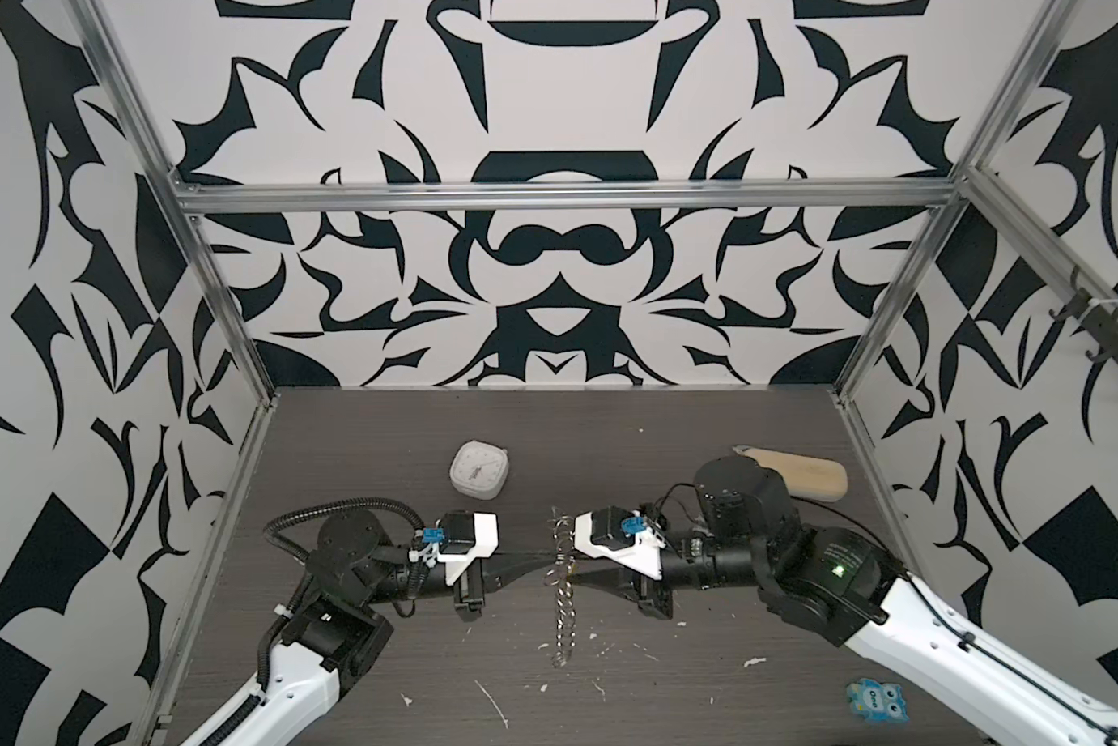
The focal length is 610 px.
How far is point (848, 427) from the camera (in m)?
1.21
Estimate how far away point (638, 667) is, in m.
0.89
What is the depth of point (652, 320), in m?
1.15
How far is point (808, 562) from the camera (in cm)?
49.1
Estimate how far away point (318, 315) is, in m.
1.14
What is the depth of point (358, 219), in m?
0.99
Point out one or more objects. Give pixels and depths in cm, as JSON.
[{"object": "white square timer", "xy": [478, 469], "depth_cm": 106.8}, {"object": "blue owl toy", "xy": [886, 704], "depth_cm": 83.3}]
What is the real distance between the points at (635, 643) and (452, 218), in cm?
72.4
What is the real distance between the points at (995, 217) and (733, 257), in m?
0.36
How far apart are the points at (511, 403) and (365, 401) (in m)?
0.30
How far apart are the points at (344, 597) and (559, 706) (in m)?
0.41
